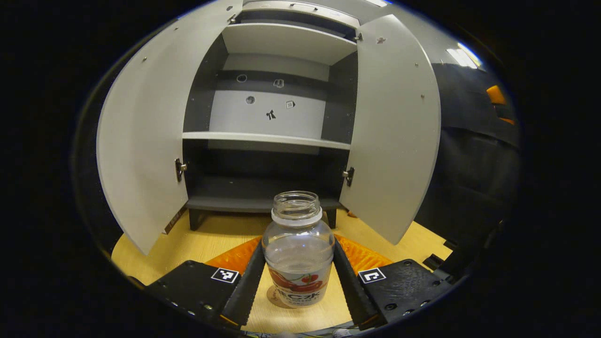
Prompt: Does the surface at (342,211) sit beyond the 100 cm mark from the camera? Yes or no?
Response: No

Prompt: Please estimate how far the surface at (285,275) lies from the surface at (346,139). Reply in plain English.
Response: ~44.4 cm

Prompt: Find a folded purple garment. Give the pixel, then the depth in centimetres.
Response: I can't tell, because I don't see any folded purple garment.

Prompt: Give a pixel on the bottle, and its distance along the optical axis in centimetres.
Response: (298,251), 9.5 cm

